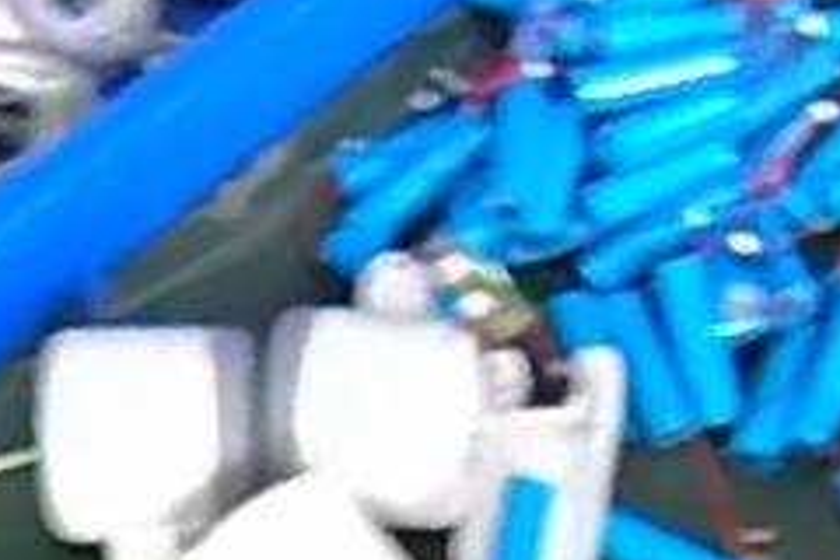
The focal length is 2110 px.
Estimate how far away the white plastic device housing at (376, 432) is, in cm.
57.6
